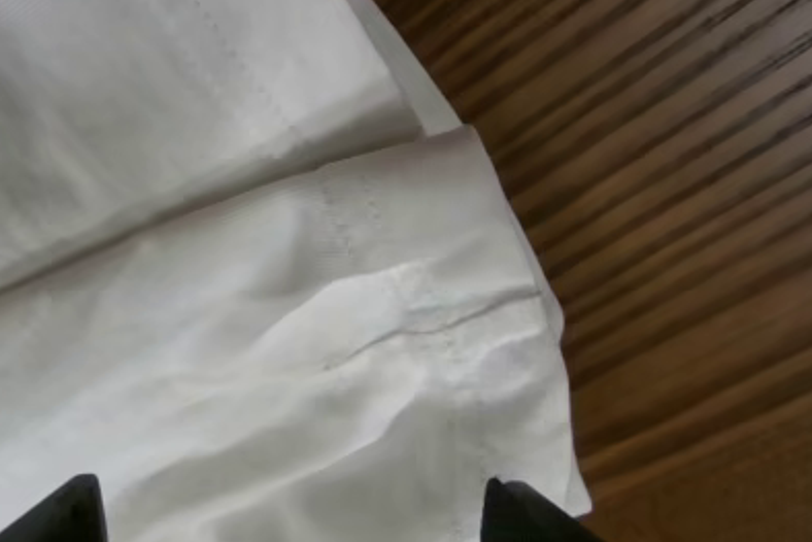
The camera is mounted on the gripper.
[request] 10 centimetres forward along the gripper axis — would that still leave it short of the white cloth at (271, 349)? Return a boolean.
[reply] False
